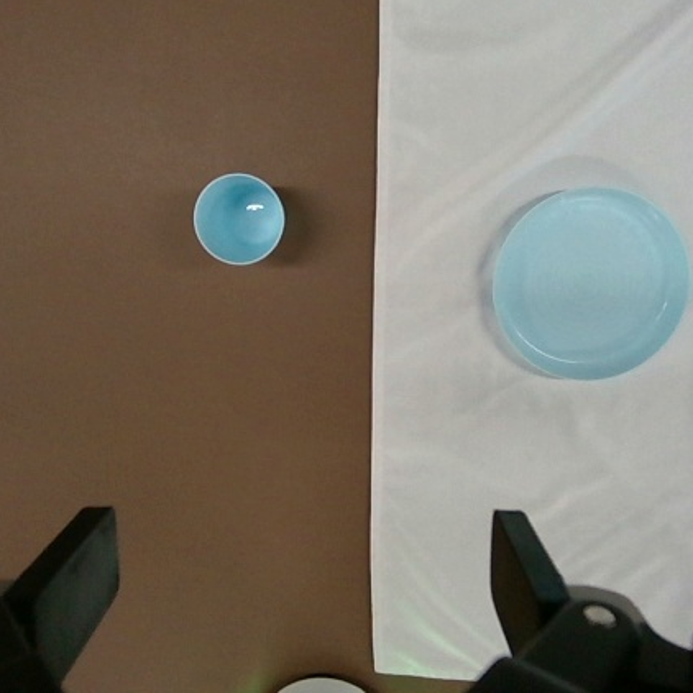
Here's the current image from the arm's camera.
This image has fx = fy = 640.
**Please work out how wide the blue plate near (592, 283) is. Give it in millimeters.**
That'd be about 190 mm.

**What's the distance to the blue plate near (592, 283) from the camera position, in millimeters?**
That's 610 mm.

